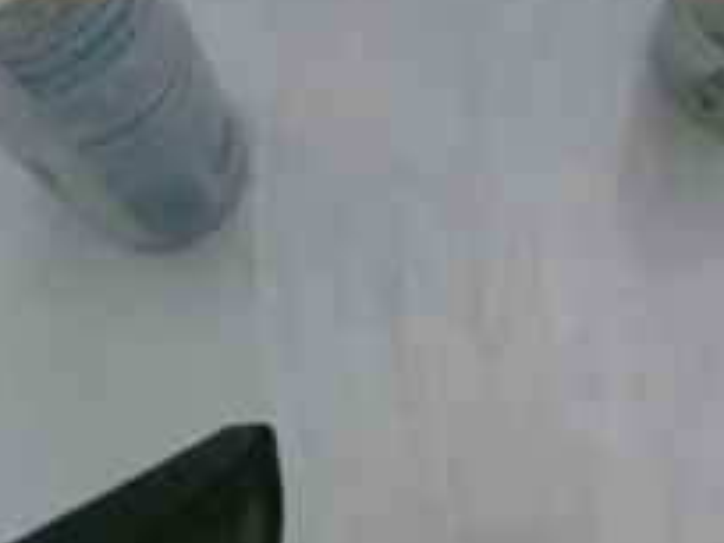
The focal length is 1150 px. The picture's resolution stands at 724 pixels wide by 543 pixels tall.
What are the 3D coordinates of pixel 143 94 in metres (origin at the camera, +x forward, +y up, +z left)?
(0.262, 0.038, 0.046)

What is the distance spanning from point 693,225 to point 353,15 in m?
0.121

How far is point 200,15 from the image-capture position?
36.2cm

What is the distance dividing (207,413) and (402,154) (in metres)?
0.093

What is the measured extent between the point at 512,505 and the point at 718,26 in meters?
0.138

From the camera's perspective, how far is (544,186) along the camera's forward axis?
334mm

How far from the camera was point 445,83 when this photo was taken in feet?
1.137

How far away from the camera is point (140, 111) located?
266 millimetres

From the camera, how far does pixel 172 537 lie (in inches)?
3.34

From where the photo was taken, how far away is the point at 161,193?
30.7cm

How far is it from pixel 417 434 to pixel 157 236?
0.090 meters

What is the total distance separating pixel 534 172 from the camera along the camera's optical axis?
33.6 centimetres

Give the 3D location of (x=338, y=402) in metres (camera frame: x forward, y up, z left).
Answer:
(0.326, -0.037, 0.005)

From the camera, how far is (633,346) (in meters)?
0.319

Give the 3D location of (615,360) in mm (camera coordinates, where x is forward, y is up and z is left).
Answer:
(319, -25, -72)

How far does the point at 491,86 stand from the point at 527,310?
6.9cm

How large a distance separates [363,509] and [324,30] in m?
0.143

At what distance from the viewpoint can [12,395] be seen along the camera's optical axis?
0.338 m
